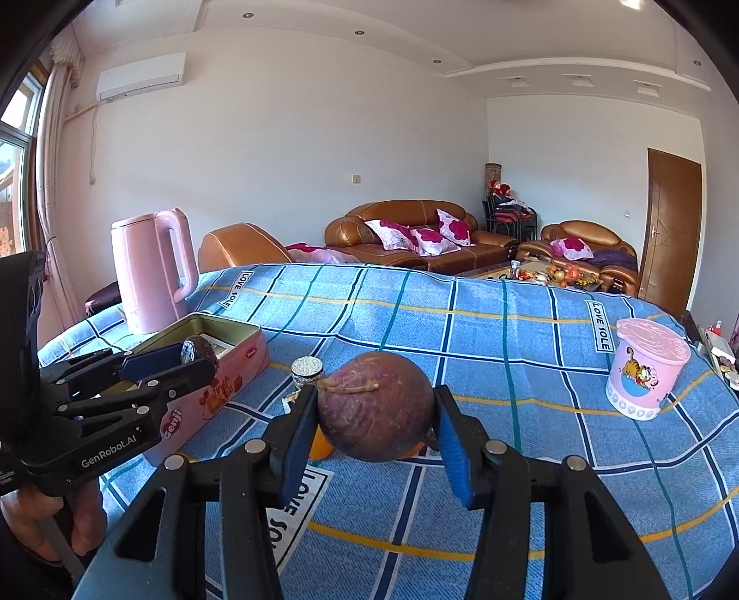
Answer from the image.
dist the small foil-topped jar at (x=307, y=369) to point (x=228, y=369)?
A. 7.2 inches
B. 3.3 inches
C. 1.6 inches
B
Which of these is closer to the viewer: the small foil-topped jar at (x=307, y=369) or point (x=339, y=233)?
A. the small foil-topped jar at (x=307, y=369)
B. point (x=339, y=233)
A
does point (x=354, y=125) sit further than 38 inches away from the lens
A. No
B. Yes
B
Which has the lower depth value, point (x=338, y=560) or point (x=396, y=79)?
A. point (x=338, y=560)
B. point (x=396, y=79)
A
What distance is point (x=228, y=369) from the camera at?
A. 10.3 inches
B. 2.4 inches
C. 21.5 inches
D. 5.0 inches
A
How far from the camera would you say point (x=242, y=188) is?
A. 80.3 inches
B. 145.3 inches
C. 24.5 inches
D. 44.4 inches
A
